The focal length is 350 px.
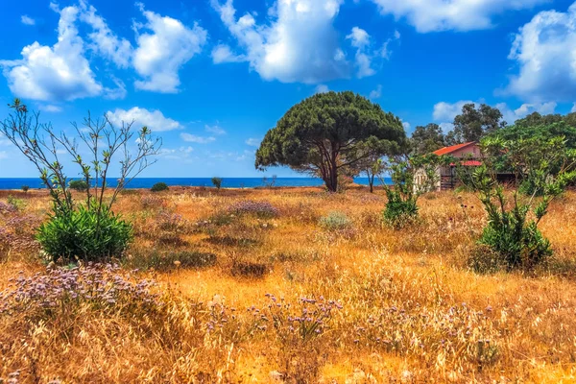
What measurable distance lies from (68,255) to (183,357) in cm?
462

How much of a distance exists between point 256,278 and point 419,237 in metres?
4.90

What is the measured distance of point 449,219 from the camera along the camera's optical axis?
36.0ft

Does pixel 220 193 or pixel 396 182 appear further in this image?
pixel 220 193

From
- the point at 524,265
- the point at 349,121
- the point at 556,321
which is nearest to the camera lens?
the point at 556,321

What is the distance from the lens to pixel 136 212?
45.9 feet

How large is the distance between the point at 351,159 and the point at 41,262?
92.5 ft

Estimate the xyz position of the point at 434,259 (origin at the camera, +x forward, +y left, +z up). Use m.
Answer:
(7.06, -2.99, -1.38)

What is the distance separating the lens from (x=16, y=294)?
3.36 m

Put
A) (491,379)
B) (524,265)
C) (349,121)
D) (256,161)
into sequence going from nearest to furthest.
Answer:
(491,379)
(524,265)
(349,121)
(256,161)

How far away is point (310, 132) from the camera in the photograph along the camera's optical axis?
27625mm

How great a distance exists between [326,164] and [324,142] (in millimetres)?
2595

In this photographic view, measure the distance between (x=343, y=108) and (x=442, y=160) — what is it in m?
19.3

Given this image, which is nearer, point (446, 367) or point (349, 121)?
point (446, 367)

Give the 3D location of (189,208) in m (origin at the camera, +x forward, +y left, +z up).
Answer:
(15.91, 4.53, -0.77)

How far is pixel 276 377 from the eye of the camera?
113 inches

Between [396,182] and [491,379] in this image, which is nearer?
[491,379]

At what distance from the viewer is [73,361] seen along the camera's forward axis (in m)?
2.58

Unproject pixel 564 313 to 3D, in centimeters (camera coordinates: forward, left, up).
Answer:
(408, -327, -143)

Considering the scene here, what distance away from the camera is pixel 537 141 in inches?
294

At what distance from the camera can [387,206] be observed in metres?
11.6

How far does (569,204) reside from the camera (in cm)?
1393

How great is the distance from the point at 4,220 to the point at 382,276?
1223 centimetres
